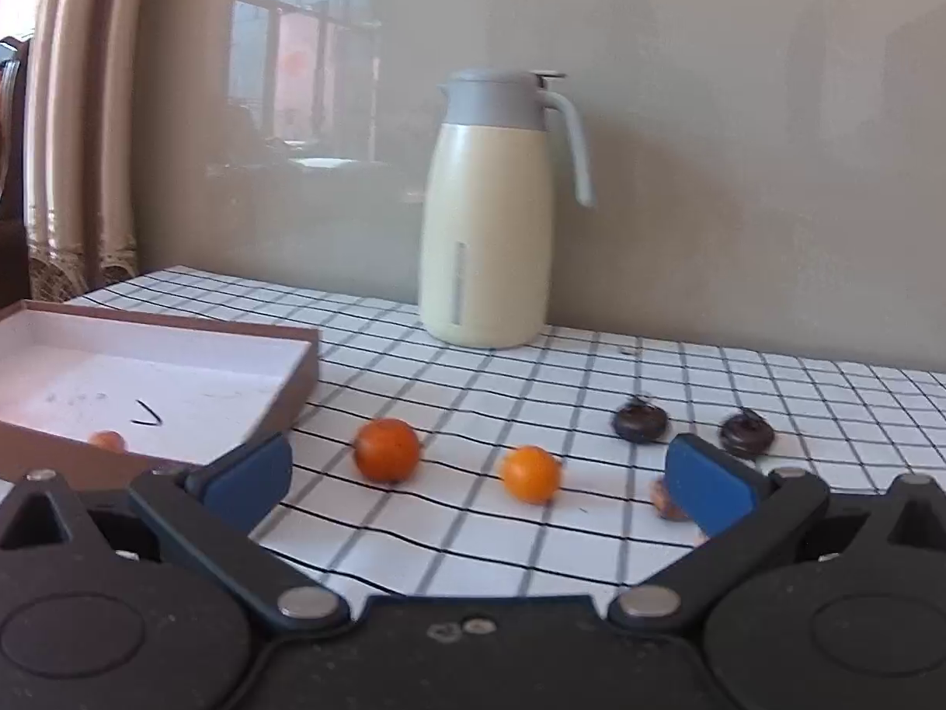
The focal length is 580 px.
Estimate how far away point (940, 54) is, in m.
0.478
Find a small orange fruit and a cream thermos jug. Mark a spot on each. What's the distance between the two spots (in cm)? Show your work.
Small orange fruit: pixel (531, 471), depth ~ 32.7 cm
Cream thermos jug: pixel (484, 286), depth ~ 55.3 cm
Offset in the image plane ~ 11.6 cm
Depth offset = 55.3 - 32.7 = 22.6 cm
Straight-line distance = sqrt(offset in the image plane**2 + depth offset**2) = sqrt(11.6**2 + 22.6**2) = 25.4 cm
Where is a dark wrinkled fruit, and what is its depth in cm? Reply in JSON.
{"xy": [747, 436], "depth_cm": 38.0}
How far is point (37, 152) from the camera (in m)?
0.671
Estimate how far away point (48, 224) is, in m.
0.695
